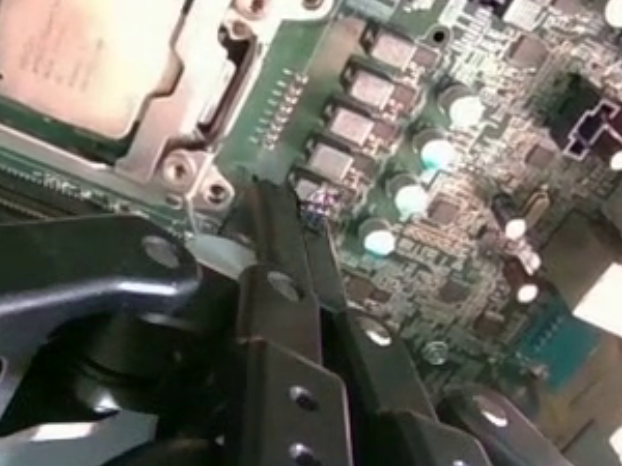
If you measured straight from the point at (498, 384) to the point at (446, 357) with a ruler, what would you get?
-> 0.020 m
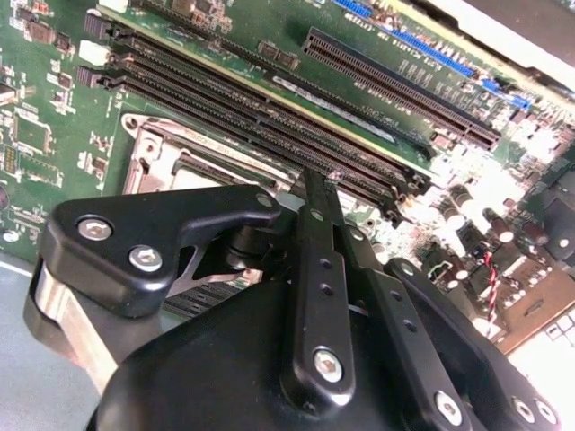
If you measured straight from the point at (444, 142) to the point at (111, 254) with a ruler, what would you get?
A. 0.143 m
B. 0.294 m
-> A.
